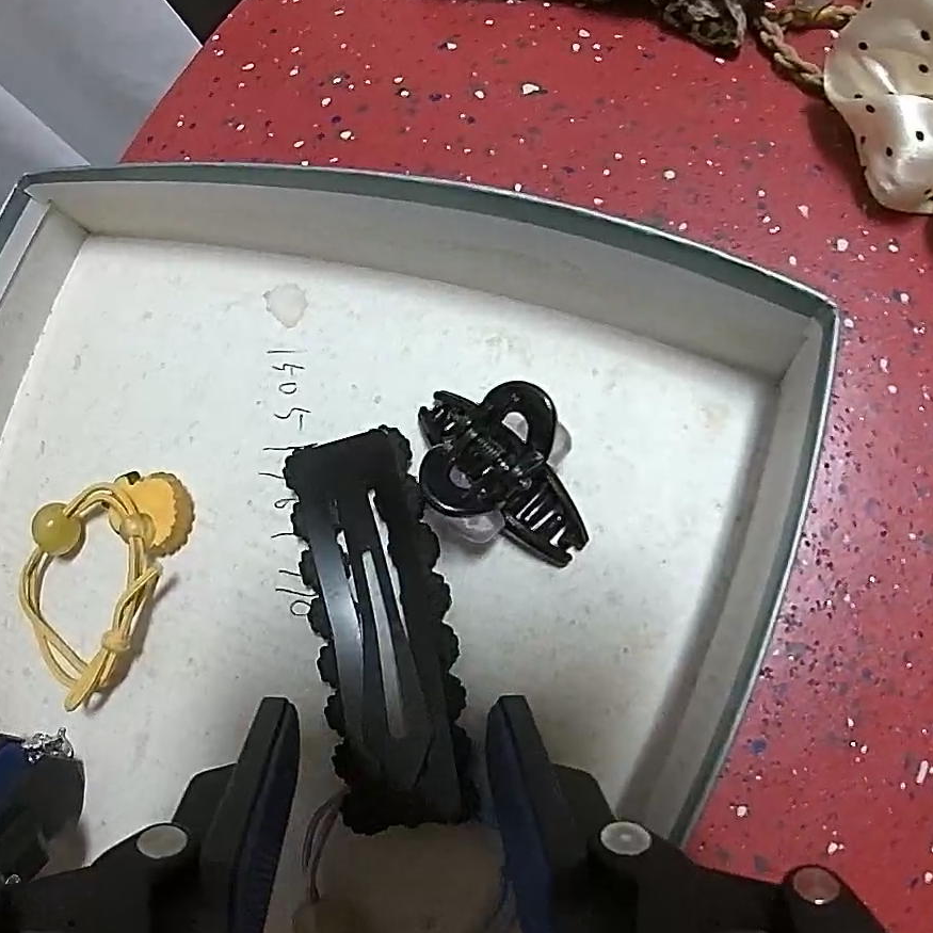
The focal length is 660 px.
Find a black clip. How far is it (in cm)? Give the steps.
Pixel: (480, 467)
Edge pixels: (426, 497), (551, 465)
Apparent span = √((551 - 426)² + (497 - 465)²) = 129 px
Actual span ≈ 2.3 cm
Depth = focal length · actual span / apparent span = 660 · 2.3 / 129 = 11.8 cm
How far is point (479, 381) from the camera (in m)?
0.136
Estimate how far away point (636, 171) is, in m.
0.134
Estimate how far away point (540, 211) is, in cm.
10.5
